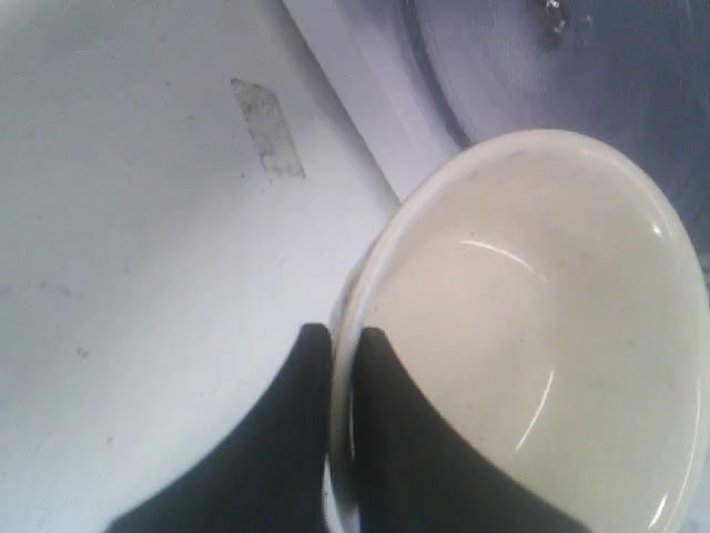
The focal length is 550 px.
depth at the bowl @ (534,333)	6.8 in
direct distance point (530,361)–point (52,509)	6.7 in
front-most of point (52,509), point (308,292)	point (52,509)
